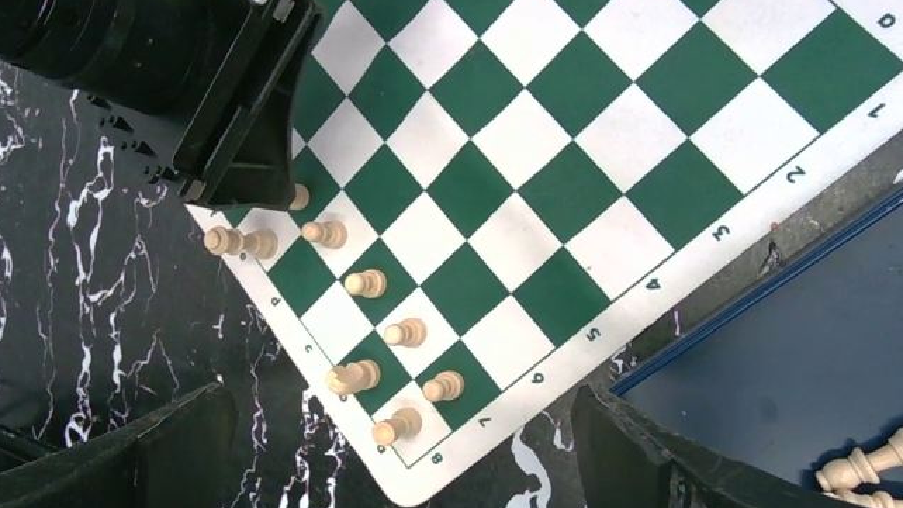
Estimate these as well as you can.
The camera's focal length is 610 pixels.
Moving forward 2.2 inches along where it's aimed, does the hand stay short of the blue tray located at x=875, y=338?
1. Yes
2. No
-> 1
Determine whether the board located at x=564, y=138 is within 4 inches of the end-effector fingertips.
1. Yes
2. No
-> 2
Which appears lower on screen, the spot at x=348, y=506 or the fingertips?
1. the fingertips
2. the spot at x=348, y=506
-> 2
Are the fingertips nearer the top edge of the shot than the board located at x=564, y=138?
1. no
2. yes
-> 1
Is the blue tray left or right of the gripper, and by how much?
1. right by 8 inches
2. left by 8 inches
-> 1
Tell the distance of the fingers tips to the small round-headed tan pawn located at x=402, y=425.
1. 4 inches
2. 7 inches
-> 2
